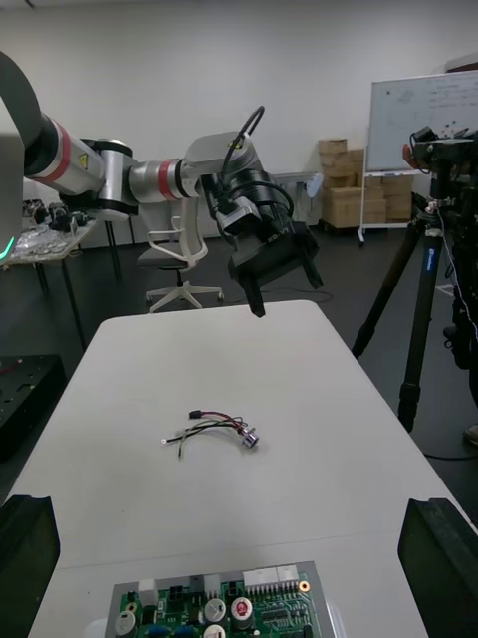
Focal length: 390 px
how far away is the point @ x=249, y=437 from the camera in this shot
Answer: 2.4 ft
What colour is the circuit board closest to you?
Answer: The circuit board is mostly green.
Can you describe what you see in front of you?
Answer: A small bundle of wires with a metallic end lies in the middle of a table, and part of a circuit board is visible at the near edge. Another robot arm with a dark gripper reaches in from the left over the far end. Behind it are an office chair, stacked cardboard boxes, a whiteboard and a tripod.
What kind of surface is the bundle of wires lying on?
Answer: It is lying on a plain white tabletop with rounded corners.
